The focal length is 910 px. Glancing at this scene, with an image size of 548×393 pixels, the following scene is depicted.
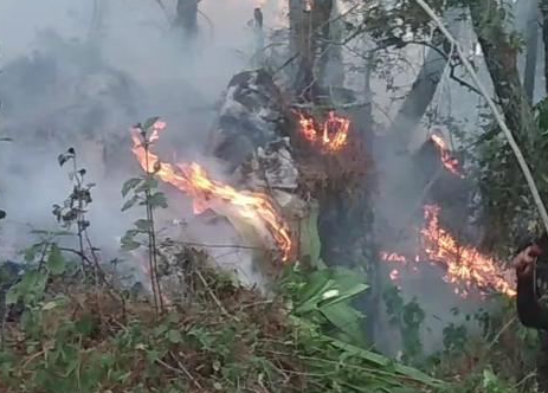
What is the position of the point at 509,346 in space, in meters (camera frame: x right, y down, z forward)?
(1.51, 0.96, 5.78)

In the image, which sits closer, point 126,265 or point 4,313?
point 4,313

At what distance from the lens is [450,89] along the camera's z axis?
8.50m

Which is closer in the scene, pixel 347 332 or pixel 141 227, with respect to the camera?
pixel 141 227

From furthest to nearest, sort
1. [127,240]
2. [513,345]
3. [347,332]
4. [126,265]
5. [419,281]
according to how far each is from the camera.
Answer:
[419,281] > [513,345] > [126,265] > [347,332] > [127,240]

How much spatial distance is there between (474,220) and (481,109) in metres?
1.08

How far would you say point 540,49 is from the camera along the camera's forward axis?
8.46 meters

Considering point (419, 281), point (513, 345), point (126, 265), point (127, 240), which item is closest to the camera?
point (127, 240)

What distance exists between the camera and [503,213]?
21.2 feet

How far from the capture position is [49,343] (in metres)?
2.85

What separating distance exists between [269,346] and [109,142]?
3.58 m

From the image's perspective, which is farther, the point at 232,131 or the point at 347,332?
the point at 232,131

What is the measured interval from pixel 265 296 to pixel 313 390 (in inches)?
18.2

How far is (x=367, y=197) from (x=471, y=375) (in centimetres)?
314

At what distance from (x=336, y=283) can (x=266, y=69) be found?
3.81 m

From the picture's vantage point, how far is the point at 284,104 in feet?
22.7

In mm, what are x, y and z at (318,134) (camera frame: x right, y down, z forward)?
(344, -474, 6895)

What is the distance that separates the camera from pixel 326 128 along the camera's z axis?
6934 millimetres

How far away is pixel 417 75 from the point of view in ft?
26.2

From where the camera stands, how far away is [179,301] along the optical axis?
314 centimetres

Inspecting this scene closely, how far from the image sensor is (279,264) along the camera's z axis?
521cm

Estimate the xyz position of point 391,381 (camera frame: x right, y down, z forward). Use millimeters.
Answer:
(397, 628, 3071)

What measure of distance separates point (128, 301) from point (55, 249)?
16.4 inches
